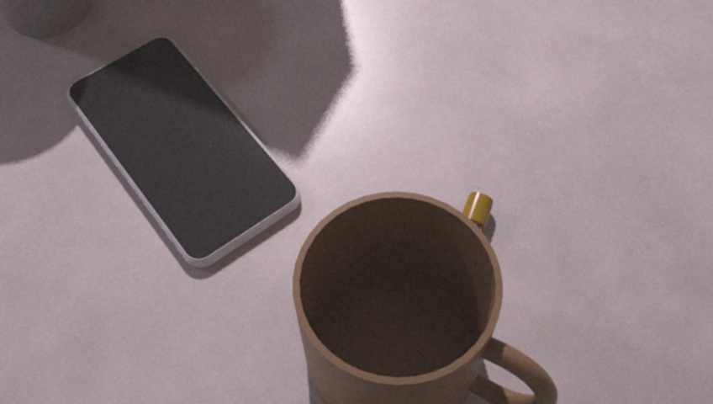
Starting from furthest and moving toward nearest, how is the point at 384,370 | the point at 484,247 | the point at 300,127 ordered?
the point at 300,127 > the point at 384,370 > the point at 484,247

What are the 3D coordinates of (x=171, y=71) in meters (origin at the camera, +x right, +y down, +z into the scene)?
(-0.115, -0.081, 0.501)

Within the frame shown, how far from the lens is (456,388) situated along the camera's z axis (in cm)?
35.2

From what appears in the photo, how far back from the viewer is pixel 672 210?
0.456 meters

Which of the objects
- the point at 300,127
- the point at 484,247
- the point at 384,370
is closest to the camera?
the point at 484,247

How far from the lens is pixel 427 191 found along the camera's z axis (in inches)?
18.29

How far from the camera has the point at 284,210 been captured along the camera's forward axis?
45.2 cm

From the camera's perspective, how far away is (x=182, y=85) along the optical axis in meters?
0.496

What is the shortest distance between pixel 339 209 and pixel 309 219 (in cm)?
9.7

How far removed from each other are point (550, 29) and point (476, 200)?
5.91 inches

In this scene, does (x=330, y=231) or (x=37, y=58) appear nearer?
(x=330, y=231)

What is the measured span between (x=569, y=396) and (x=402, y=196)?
137mm

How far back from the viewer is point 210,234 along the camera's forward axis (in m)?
0.443

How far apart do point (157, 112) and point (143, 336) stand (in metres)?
0.139

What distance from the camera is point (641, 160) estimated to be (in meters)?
0.473

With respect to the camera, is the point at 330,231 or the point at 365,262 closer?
the point at 330,231

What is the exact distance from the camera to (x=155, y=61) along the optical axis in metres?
0.506

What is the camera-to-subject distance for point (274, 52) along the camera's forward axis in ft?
1.700

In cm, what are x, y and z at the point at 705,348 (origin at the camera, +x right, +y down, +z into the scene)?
(18.0, 7.6, 41.5)

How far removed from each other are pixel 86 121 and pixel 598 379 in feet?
1.067

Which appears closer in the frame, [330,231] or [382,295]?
[330,231]

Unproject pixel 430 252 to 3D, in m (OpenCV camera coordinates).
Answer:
(0.037, 0.025, 0.403)

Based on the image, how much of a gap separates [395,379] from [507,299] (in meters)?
0.128
